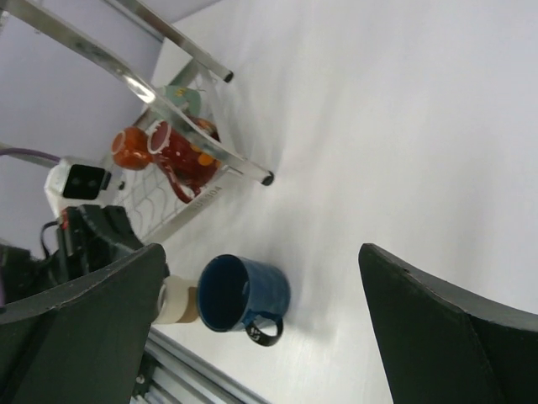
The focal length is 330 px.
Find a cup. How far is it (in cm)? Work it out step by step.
Position in the image: (232, 285)
Endpoints: (197, 287), (286, 310)
Apparent size = sqrt((286 - 197)^2 + (310 - 287)^2) = 92 px
Physical size ≈ 11.4 cm
Distance = focal length * physical size / apparent size = 330 * 11.4 / 92 = 40.9 cm
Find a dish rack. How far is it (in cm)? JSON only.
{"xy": [155, 212], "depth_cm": 64.0}
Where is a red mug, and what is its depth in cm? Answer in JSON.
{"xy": [187, 167], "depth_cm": 48.3}
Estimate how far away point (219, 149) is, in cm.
41.7
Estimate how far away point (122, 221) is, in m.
0.35
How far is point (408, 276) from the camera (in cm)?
10.3
